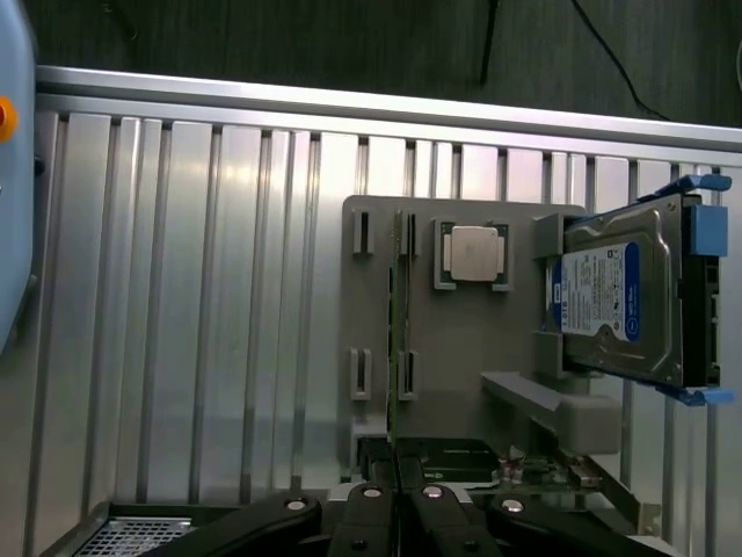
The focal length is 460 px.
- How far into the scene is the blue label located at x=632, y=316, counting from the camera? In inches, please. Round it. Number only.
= 10
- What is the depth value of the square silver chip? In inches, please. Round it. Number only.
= 14
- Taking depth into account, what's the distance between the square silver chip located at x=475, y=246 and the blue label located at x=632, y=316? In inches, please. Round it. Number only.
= 5
